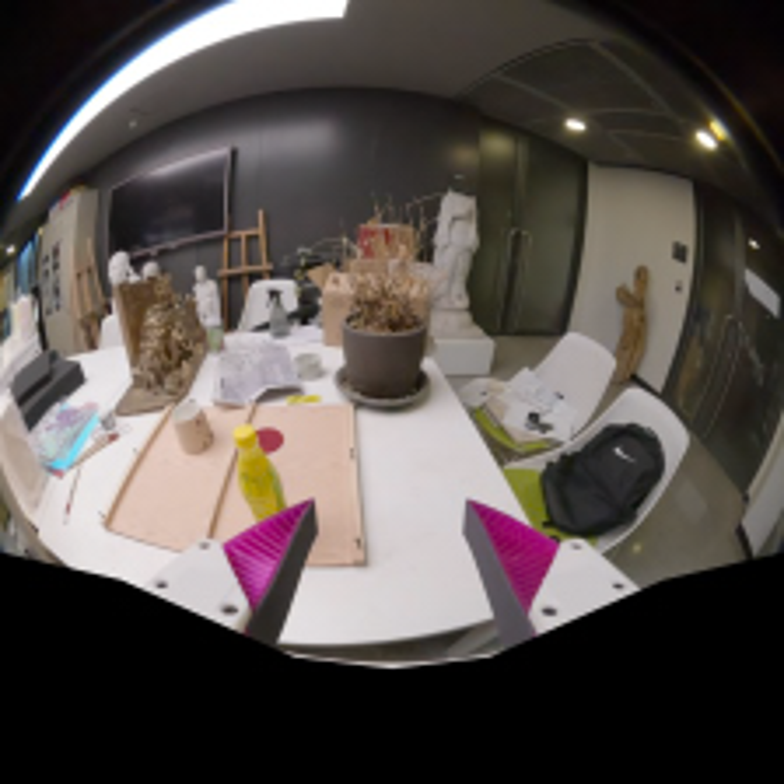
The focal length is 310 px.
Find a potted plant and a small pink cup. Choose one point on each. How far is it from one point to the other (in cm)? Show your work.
Potted plant: at (386, 341), depth ≈ 73.0 cm
Small pink cup: at (197, 428), depth ≈ 59.0 cm
Offset across the image ≈ 47.5 cm
Depth offset = 73.0 − 59.0 = 14.0 cm
Total distance = √(offset across the image² + depth offset²) = √(47.5² + 14.0²) = 49.5 cm
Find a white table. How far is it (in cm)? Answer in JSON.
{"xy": [404, 474], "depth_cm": 62.1}
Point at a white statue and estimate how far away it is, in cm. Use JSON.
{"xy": [456, 246], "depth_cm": 225.4}
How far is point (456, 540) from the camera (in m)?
0.48
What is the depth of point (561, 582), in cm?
7.4
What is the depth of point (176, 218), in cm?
189.3
